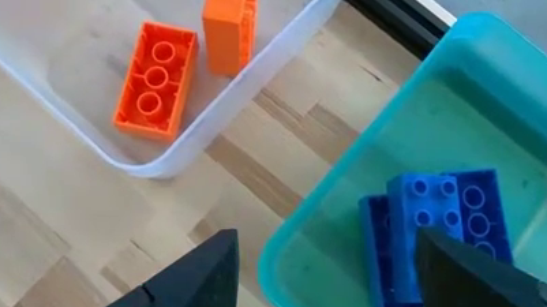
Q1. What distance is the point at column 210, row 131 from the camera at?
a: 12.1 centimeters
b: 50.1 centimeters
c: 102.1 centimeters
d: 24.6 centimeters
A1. d

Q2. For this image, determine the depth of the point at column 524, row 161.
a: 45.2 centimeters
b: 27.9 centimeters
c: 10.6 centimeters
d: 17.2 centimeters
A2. b

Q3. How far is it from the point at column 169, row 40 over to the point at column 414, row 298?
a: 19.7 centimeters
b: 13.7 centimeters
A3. a

